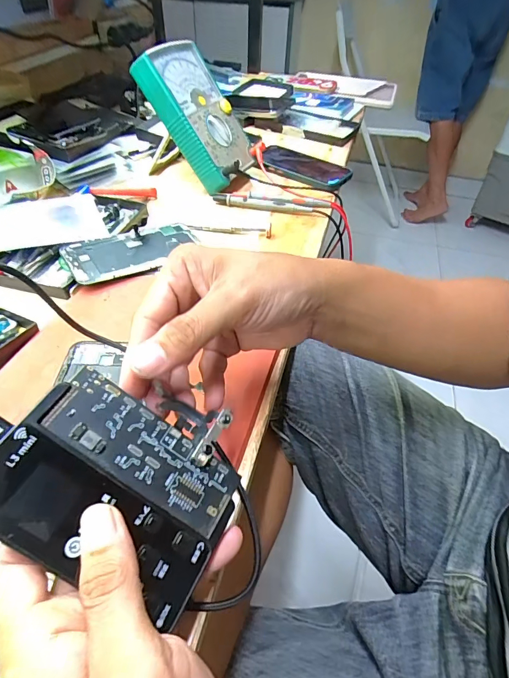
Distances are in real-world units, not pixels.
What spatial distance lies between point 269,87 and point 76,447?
88.9 centimetres

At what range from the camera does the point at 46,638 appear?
0.438 ft

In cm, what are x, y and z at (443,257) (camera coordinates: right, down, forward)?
(89.5, -38.8, 181.7)

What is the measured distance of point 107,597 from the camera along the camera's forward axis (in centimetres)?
13.7

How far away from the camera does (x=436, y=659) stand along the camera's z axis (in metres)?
0.323

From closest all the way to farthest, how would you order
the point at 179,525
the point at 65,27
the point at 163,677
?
the point at 163,677 < the point at 179,525 < the point at 65,27

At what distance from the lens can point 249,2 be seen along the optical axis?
6.245 feet

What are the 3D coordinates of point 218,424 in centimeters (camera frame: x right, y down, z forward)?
(-1.9, 4.7, 21.0)

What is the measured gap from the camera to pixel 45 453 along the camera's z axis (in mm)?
167

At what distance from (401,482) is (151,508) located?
28.2 cm

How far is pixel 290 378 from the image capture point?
37.6cm

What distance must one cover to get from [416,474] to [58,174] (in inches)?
21.38

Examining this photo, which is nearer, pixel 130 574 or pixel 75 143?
pixel 130 574

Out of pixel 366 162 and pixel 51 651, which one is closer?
pixel 51 651

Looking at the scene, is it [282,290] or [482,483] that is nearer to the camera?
[282,290]

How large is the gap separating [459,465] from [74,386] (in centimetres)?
36.9

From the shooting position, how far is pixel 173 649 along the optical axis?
0.441ft

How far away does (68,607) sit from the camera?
14.8 centimetres

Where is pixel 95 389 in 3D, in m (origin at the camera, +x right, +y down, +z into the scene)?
(-0.078, 0.025, 0.186)

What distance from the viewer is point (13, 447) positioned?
0.162 m

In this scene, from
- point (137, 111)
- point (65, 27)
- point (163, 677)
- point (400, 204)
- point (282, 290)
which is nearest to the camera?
point (163, 677)

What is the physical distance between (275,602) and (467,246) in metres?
1.734

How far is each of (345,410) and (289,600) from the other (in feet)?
2.170
